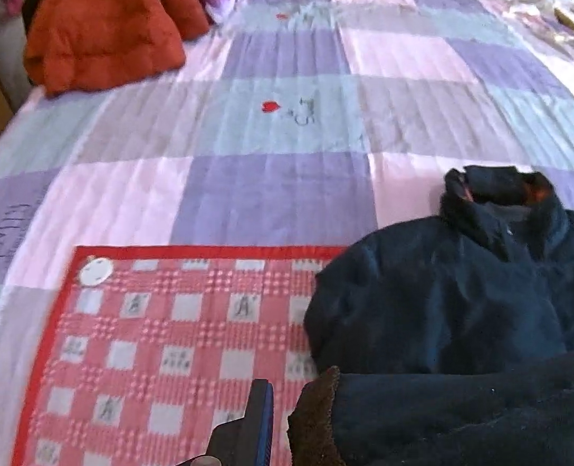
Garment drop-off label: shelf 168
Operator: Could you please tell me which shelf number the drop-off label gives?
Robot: The label gives shelf 168.
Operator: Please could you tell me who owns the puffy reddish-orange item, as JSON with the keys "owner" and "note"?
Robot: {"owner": null, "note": "The photo does not show who owns it."}
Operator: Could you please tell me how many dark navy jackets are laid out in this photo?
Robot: One jacket
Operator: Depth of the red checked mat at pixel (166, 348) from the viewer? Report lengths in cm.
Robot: 34.2
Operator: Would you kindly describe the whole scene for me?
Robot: A dark jacket lies on a red and white checked mat, which is spread over a bed-like surface with a pastel patchwork-style cover. A puffy reddish-orange item sits in the far left corner, and part of a dark gripper shows at the bottom edge.
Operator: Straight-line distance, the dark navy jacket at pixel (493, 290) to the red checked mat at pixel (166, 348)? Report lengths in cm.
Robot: 38.2
